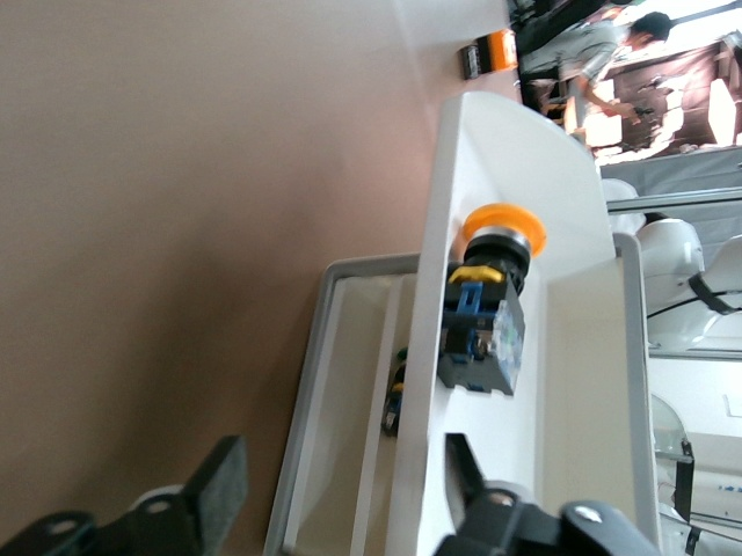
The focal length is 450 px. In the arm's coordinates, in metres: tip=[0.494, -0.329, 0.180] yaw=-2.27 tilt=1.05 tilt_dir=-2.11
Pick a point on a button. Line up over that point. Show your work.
Button: at (485, 315)
Where the gripper would land: (76, 404)
Offset right in the picture ≈ 0.059 m
Offset up in the picture ≈ 0.048 m
Picture right, in the arm's axes = (cos(yaw), sin(yaw)) = (cos(-2.27), sin(-2.27)) = (-0.644, -0.765)
Picture up, in the arm's axes = (-sin(yaw), cos(yaw)) = (0.765, -0.644)
Move = offset right × picture right + offset up × picture up = 0.059 × (-0.644, -0.765) + 0.048 × (0.765, -0.644) = (-0.001, -0.076) m
Goal = tip + move = (0.494, -0.329) + (-0.001, -0.076) = (0.493, -0.405) m
Length of the move = √((-0.001)² + (-0.076)²) = 0.076 m
Lined up before moving (within 0.02 m)? 0.076 ≥ 0.02, so no
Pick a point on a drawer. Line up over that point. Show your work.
Drawer: at (510, 151)
Where the gripper would land: (76, 404)
Offset right in the picture ≈ 0.152 m
Offset up in the picture ≈ 0.152 m
Picture right, in the arm's axes = (cos(yaw), sin(yaw)) = (cos(-2.27), sin(-2.27)) = (-0.644, -0.765)
Picture up, in the arm's axes = (-sin(yaw), cos(yaw)) = (0.765, -0.644)
Move = offset right × picture right + offset up × picture up = 0.152 × (-0.644, -0.765) + 0.152 × (0.765, -0.644) = (0.018, -0.214) m
Goal = tip + move = (0.494, -0.329) + (0.018, -0.214) = (0.512, -0.543) m
Length of the move = √(0.018² + (-0.214)²) = 0.215 m
Lined up before moving (within 0.02 m)? 0.215 ≥ 0.02, so no
